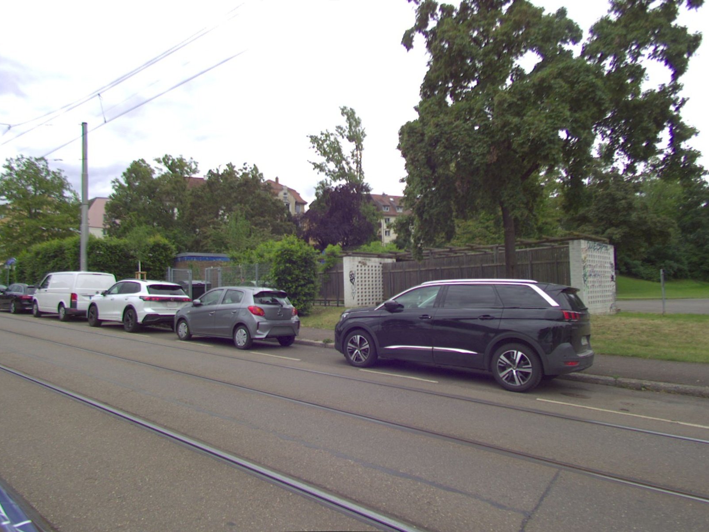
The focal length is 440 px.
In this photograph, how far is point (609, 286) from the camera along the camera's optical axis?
55.9 feet

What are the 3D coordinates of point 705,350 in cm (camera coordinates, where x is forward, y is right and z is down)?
(920, 706, 165)

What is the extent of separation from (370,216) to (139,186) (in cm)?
3578

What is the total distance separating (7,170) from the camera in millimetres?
35340

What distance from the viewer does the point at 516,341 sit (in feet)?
22.2

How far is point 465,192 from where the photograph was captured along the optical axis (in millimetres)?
11358

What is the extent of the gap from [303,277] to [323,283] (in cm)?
453

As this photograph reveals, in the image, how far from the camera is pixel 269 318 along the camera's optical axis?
10344 mm

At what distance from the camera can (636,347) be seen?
9.48 m

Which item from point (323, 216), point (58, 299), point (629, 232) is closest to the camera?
point (58, 299)

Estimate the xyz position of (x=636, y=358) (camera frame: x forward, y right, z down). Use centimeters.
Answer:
(856, 532, 170)

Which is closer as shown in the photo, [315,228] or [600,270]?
[600,270]

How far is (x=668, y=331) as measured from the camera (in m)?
10.8

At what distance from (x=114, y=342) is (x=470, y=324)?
8732 mm

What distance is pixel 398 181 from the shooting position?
11.5 meters

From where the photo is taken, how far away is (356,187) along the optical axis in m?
63.6

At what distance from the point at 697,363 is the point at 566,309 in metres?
3.45

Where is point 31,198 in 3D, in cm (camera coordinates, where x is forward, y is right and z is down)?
(3606, -2715, -547)

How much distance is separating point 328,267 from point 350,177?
164ft

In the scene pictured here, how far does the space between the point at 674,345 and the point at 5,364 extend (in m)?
13.3

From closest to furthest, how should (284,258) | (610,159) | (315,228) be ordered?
(610,159), (284,258), (315,228)

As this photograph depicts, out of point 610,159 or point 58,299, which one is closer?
point 610,159
